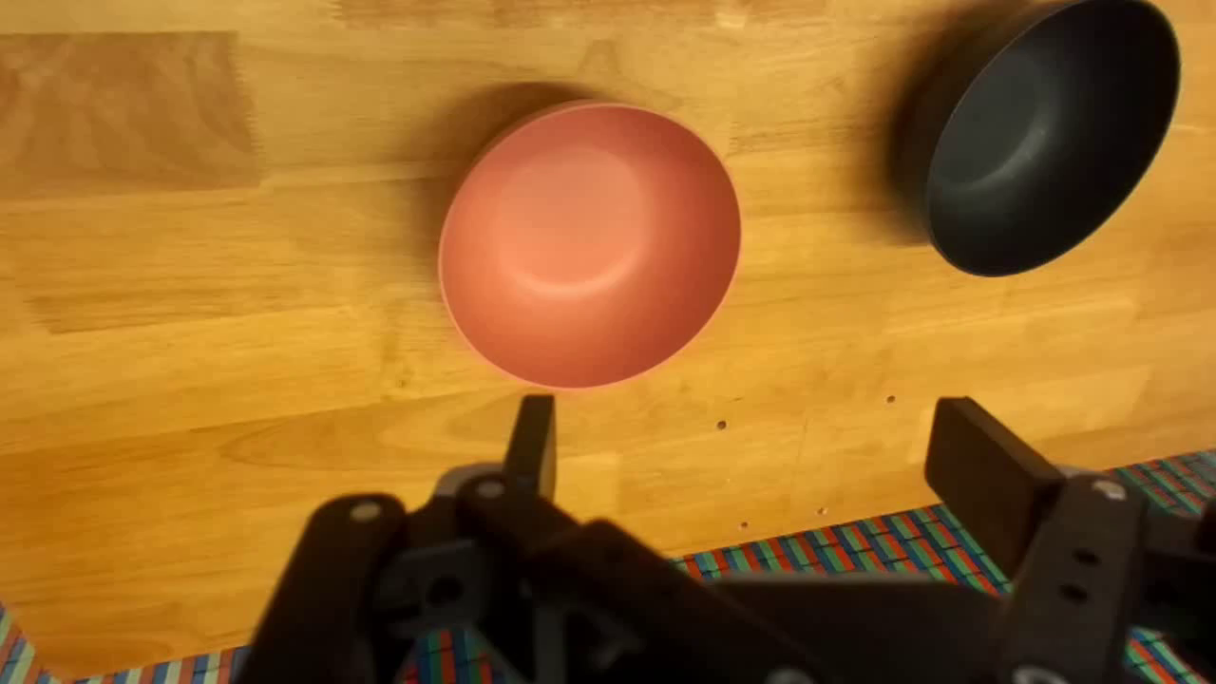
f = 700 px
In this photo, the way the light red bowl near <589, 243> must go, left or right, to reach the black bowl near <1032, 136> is right.
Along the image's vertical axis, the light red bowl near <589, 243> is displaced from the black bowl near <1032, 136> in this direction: down.
